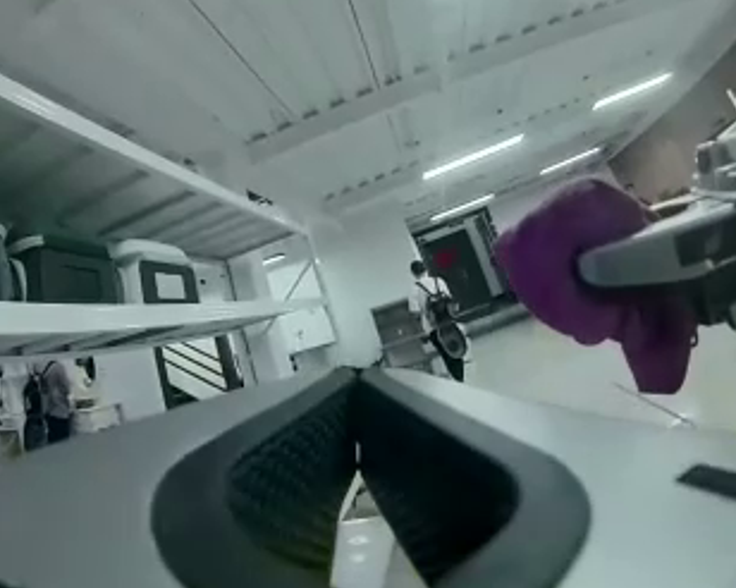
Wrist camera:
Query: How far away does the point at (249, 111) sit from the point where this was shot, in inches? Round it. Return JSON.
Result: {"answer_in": 88}
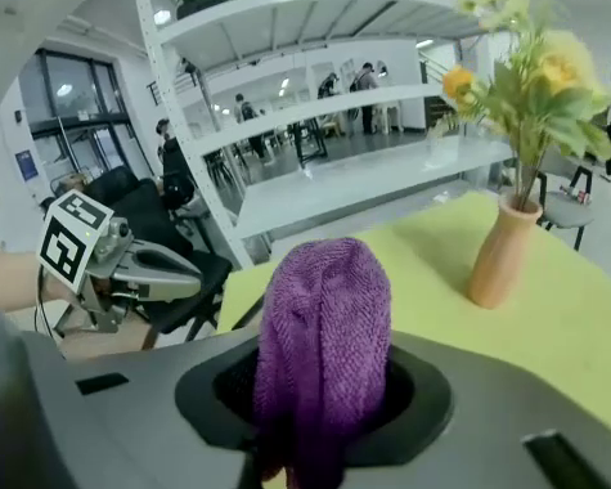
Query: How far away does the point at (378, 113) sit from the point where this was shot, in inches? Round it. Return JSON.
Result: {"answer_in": 128}
